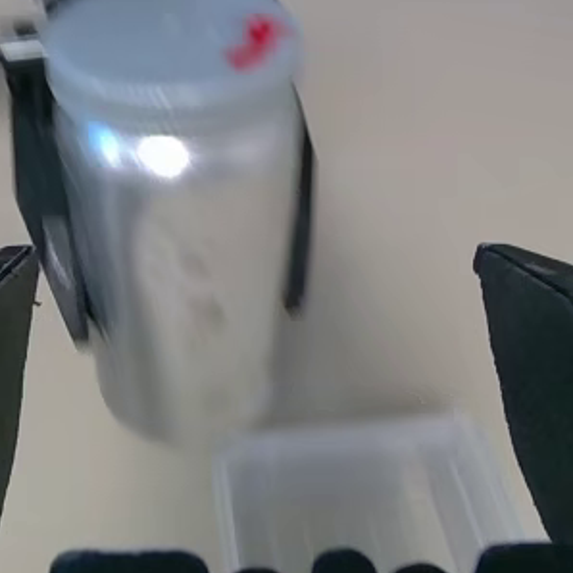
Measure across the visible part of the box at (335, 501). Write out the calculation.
Actual span: about 11.1 cm
Edges: (219, 507), (507, 494)
Span in pixels = sqrt((507 - 219)^2 + (507 - 494)^2) = 288 px
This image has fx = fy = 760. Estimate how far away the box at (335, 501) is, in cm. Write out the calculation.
Depth = focal length * actual span / span in pixels = 760 * 11.1 / 288 = 29.3 cm
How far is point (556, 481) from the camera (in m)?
0.094
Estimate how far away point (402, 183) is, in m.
0.445
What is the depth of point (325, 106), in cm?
50.2
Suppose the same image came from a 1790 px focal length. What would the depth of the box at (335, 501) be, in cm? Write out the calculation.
Depth = focal length * actual span / span in pixels = 1790 * 11.1 / 288 = 69.0 cm
